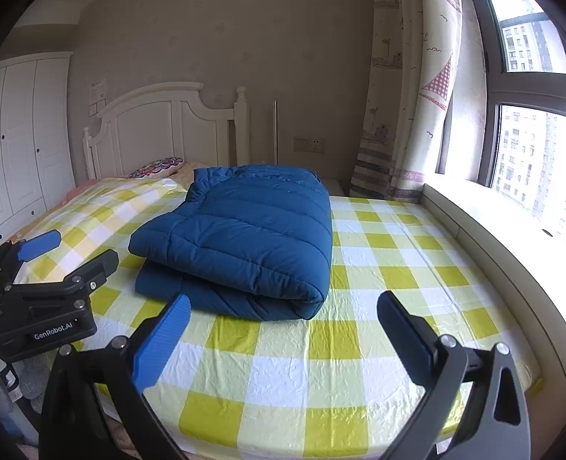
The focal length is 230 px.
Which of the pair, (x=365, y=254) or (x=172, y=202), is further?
(x=172, y=202)

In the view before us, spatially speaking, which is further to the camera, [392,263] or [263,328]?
[392,263]

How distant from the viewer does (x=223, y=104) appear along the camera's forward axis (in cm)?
114.8

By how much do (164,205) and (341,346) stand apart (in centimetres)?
57.1

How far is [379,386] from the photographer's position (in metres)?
0.164

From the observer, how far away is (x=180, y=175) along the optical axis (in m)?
1.082

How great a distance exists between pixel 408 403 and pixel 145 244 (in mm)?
327

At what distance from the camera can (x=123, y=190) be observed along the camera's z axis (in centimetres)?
55.1

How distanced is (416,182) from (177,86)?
1.364 meters

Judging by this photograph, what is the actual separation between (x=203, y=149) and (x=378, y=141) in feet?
3.225

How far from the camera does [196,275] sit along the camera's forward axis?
0.752 feet

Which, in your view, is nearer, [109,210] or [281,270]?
[281,270]

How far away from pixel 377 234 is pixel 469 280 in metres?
0.214

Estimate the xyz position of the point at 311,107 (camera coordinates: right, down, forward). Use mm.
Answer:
(157, -681, 1127)

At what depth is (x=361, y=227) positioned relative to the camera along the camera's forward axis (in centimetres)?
46.1

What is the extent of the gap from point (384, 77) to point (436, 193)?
2.066 feet

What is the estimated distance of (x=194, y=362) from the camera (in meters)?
0.191

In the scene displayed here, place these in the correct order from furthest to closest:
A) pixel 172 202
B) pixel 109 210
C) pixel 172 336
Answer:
pixel 172 202 > pixel 109 210 > pixel 172 336

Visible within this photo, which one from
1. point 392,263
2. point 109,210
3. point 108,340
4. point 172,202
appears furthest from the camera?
point 172,202

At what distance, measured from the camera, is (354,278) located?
1.024 feet

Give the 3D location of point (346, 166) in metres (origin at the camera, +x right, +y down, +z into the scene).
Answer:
(0.375, -0.374, 1.266)

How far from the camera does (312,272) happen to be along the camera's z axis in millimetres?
216

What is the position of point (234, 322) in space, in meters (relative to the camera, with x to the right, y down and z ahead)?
(-0.056, 0.106, 0.243)
